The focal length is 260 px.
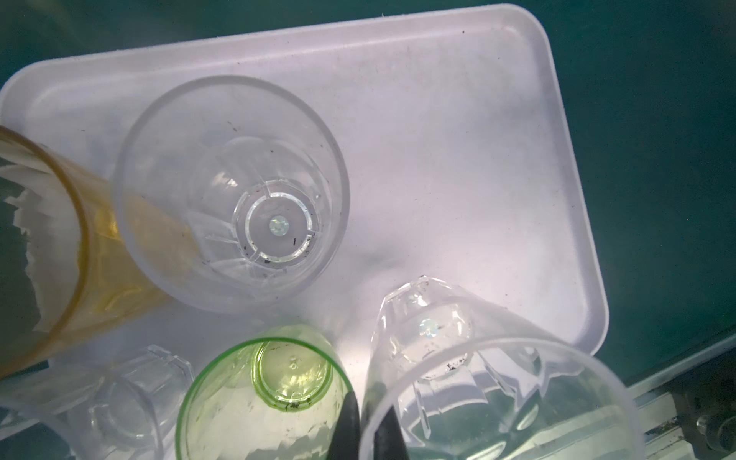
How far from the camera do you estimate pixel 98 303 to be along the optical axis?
0.304 ft

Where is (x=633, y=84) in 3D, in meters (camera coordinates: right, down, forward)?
(0.239, -0.139, 0.228)

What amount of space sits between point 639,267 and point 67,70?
44.6 centimetres

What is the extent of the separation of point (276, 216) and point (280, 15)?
0.138 meters

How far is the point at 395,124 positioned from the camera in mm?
195

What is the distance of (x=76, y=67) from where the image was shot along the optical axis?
163mm

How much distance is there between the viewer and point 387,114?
0.194 meters

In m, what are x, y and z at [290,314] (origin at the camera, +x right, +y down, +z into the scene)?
(-0.051, 0.040, 0.179)

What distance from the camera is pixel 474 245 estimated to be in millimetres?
200

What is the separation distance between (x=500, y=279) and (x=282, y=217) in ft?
0.562

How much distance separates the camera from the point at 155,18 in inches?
6.96

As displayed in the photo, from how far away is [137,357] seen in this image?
0.165m

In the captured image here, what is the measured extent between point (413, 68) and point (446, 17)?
0.045m

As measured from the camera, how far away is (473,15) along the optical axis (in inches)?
7.91

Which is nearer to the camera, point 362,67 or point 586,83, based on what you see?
point 362,67

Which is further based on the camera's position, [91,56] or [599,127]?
[599,127]
